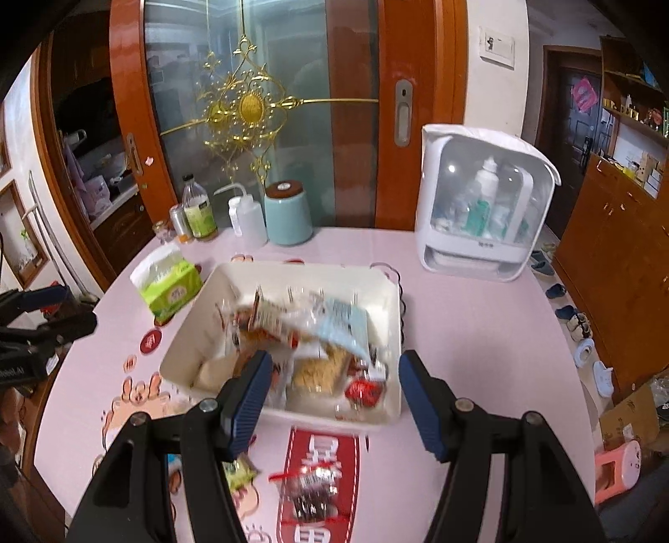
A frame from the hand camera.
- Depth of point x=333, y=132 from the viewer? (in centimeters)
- 52.4 cm.
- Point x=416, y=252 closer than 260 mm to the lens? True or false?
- False.
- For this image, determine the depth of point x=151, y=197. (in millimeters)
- 661 mm.
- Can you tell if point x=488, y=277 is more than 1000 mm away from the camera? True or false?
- False.
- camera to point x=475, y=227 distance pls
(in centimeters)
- 43.4 cm.
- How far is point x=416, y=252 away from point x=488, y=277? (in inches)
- 7.0 in.
